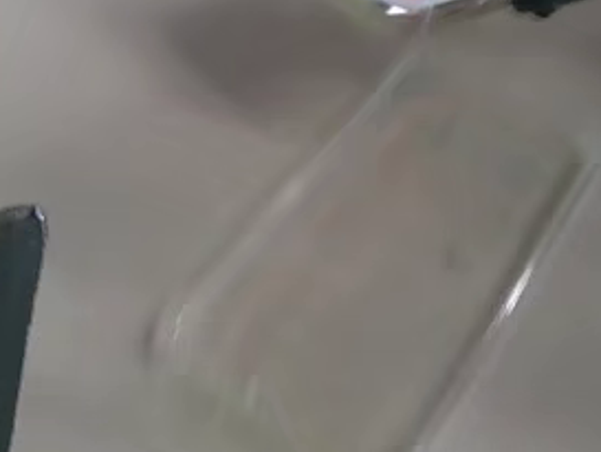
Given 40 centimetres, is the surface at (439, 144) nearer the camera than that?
Yep
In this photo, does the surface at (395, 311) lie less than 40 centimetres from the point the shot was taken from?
Yep
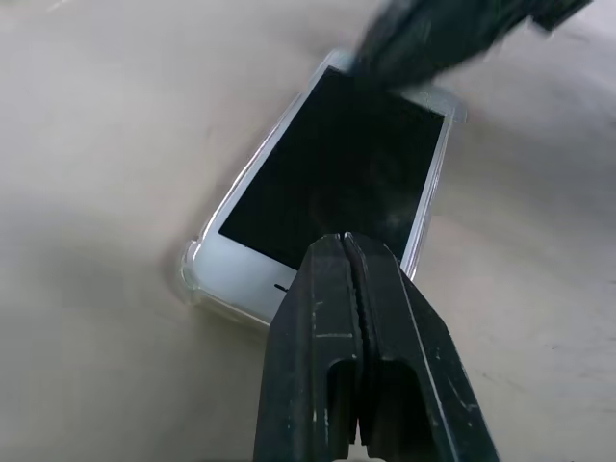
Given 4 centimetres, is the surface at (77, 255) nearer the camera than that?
Nope
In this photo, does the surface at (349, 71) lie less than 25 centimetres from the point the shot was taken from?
Yep
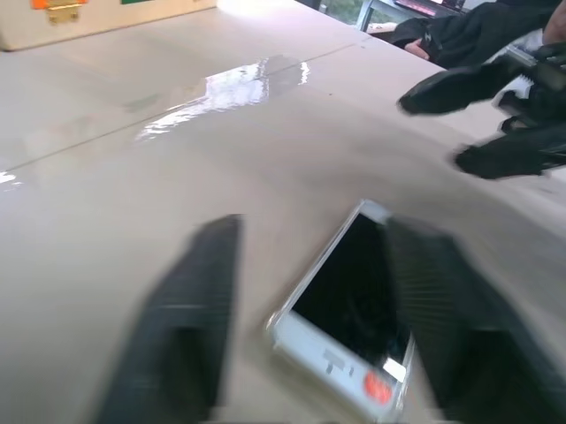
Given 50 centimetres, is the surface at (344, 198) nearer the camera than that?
Yep
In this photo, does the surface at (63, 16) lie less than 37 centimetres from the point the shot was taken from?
Yep
